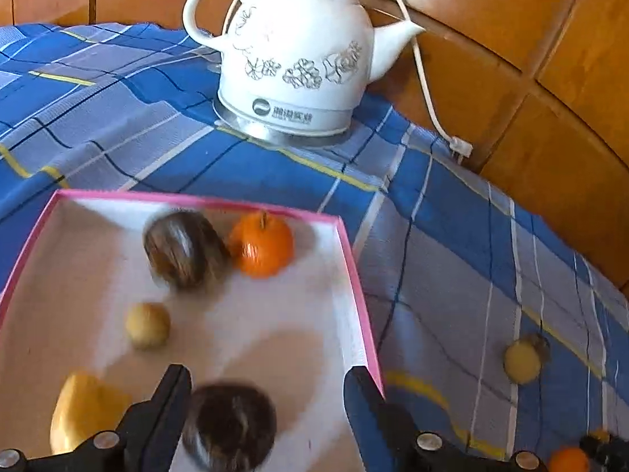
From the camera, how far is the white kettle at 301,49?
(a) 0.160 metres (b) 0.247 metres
(b) 0.247 metres
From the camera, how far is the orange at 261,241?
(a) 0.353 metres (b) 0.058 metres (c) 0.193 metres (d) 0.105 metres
(c) 0.193 metres
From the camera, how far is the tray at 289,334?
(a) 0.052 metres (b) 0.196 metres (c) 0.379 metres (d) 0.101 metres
(b) 0.196 metres
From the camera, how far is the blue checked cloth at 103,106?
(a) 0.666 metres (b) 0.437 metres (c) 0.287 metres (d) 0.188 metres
(c) 0.287 metres
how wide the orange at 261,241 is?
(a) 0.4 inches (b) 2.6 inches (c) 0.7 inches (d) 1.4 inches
(d) 1.4 inches
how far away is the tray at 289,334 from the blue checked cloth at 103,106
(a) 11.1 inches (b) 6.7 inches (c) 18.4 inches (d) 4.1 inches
(a) 11.1 inches
